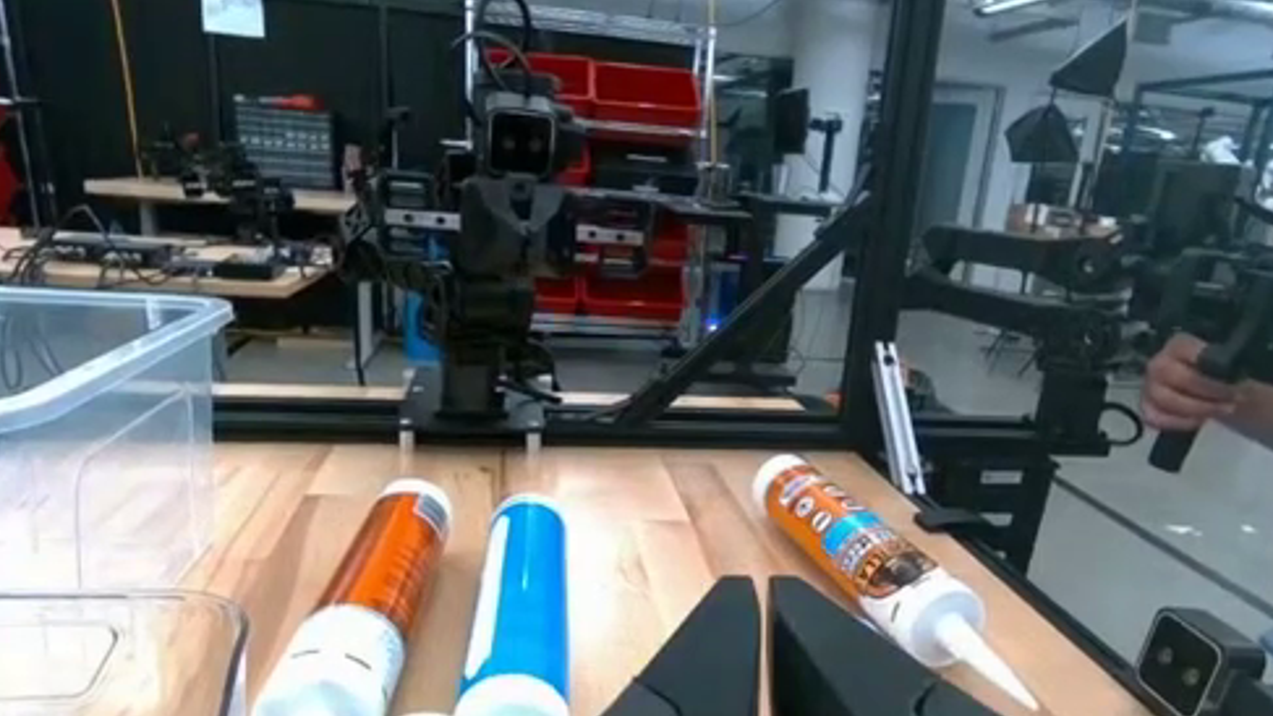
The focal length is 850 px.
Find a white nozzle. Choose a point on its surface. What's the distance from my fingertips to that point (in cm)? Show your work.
Where the fingertips would meet: at (765, 620), depth ≈ 11.0 cm
White nozzle: at (960, 638), depth ≈ 43.9 cm
Forward = object depth - fingertip depth = 43.9 - 11.0 = 32.9 cm
Right of the fingertips ≈ 13.2 cm
Down from the fingertips ≈ 6.7 cm
Distance = √(forward² + right² + down²) = √(32.9² + 13.2² + 6.7²) = 36.1 cm
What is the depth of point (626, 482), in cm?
68.9
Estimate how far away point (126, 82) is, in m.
4.01
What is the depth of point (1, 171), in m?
3.84
